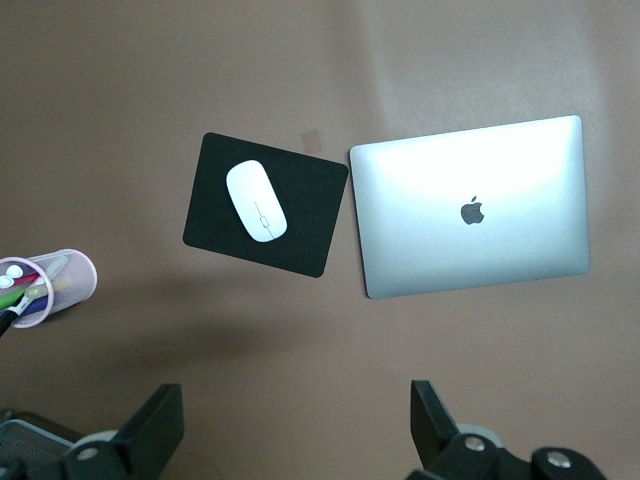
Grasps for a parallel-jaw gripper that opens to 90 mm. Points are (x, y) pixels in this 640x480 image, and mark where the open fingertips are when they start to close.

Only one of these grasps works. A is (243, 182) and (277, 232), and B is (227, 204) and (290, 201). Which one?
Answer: B

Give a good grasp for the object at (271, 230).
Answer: [[233, 213], [283, 191]]

